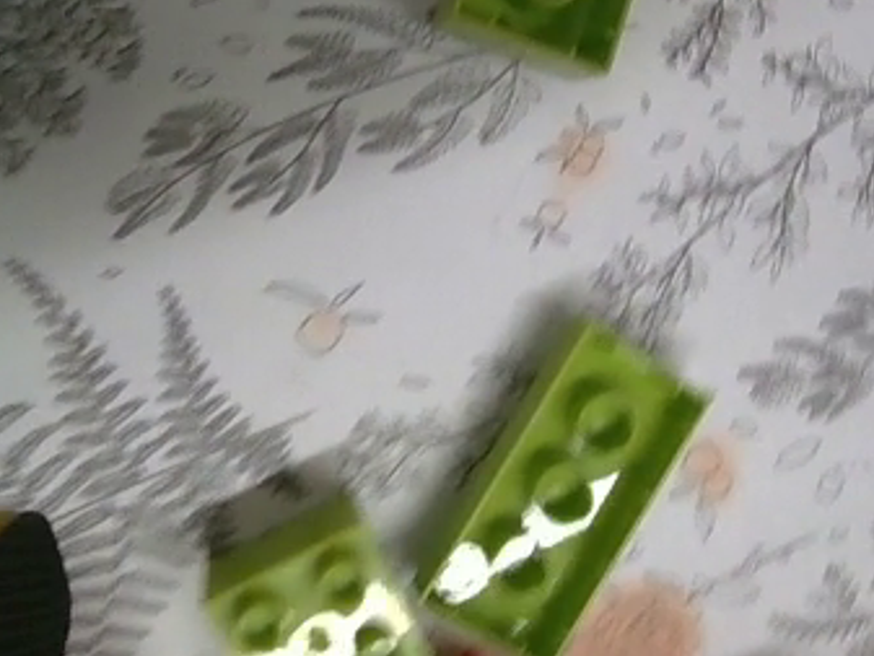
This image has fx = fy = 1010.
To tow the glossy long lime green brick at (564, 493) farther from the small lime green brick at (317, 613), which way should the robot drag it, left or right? right
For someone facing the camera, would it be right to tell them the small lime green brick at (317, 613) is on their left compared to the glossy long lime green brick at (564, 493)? no
